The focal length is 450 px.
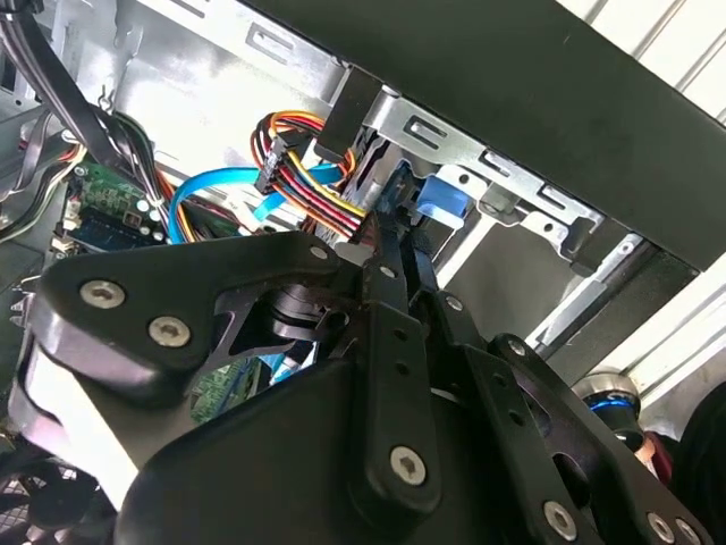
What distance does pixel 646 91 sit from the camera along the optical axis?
0.378 feet

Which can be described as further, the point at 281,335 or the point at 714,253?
the point at 714,253

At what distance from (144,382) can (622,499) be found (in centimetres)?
8.6

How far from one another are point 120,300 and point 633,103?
0.128m

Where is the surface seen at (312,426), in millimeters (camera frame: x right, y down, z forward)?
(-8, 24, 70)

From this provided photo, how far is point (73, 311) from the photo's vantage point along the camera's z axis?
0.065 m

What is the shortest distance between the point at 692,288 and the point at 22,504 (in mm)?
543

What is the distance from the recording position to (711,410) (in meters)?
0.566

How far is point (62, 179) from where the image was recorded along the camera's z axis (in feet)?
0.942

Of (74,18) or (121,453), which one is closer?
(121,453)

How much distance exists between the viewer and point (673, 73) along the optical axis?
281 mm

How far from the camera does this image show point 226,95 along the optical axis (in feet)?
0.921

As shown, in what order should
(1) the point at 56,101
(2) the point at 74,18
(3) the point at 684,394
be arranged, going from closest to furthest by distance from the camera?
(1) the point at 56,101 < (2) the point at 74,18 < (3) the point at 684,394

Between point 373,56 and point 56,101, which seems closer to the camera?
point 373,56

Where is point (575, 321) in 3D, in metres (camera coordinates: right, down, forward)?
(0.077, 0.018, 0.160)

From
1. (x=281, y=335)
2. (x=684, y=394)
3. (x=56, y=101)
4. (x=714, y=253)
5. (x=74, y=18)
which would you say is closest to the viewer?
(x=281, y=335)

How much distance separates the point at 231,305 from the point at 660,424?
747 millimetres

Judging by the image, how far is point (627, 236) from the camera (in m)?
0.145

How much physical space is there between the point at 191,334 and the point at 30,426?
0.100ft

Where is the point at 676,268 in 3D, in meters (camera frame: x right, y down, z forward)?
(0.102, -0.001, 0.144)

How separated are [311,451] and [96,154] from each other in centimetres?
17.6

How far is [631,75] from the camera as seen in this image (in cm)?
11.3

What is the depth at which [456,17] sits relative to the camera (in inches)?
4.16
